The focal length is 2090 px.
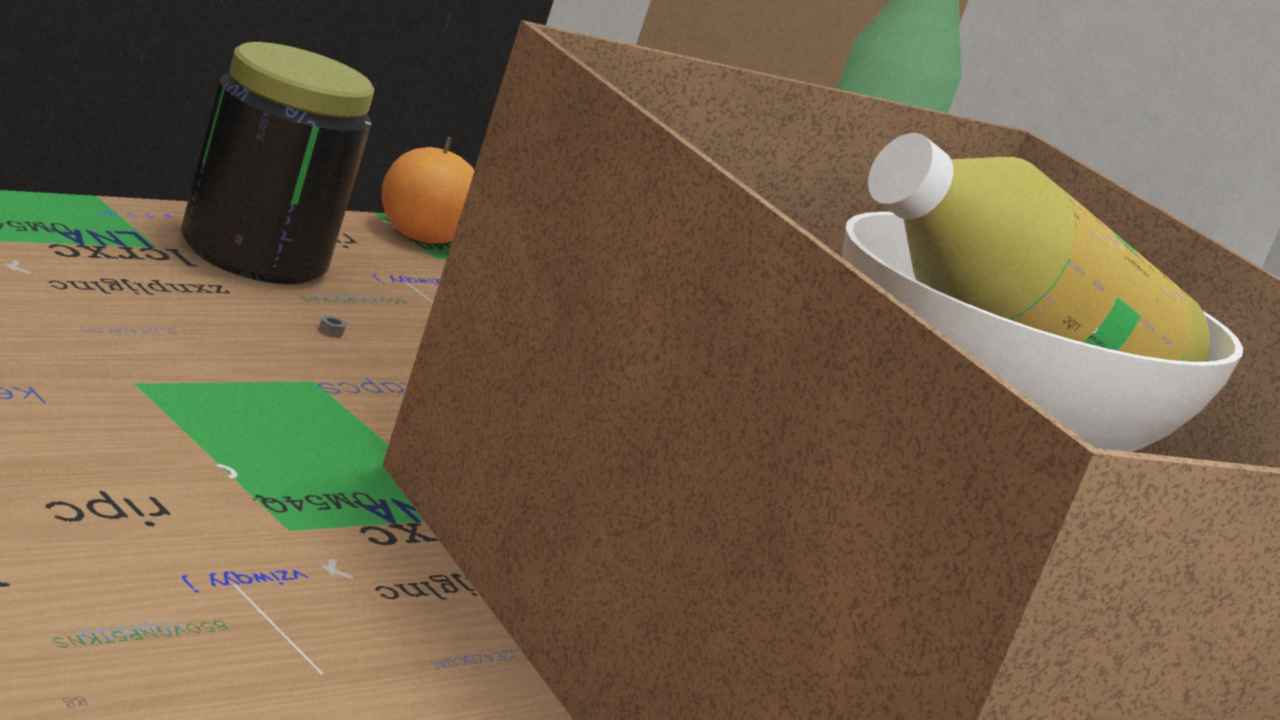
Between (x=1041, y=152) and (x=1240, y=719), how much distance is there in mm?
430

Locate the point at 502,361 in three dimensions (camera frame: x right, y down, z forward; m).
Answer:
(-0.059, 0.001, 0.890)

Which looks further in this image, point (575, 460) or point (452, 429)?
point (452, 429)

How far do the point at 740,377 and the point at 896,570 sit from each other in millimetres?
111

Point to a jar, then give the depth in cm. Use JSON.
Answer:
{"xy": [278, 164], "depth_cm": 111.9}

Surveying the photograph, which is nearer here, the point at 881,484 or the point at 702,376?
the point at 881,484

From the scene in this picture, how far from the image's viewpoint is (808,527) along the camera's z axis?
70.1 cm

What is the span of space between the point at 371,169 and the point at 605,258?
0.879 meters

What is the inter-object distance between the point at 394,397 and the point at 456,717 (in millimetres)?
300

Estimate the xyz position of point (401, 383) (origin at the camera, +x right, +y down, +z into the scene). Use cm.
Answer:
(-12.3, 1.2, 107.8)

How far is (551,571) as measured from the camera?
83.8cm

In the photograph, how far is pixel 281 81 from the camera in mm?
1108

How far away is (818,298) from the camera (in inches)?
27.93

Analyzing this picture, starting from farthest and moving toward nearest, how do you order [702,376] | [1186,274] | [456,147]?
[456,147] → [1186,274] → [702,376]

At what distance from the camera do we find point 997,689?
62.2cm

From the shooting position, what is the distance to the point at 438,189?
4.176 ft

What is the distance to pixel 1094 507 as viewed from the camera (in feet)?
1.986

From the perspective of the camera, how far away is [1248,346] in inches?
36.58

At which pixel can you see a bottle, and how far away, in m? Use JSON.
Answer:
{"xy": [1031, 253], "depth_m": 0.789}
